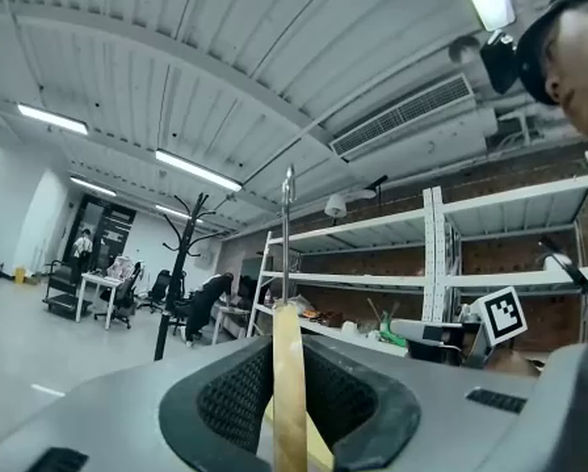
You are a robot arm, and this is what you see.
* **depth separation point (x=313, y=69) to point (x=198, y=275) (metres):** 4.33
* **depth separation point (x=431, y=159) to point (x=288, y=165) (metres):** 1.09
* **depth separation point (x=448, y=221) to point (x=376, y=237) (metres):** 0.57
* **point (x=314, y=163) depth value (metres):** 2.55
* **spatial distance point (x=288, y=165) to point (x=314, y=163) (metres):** 0.38
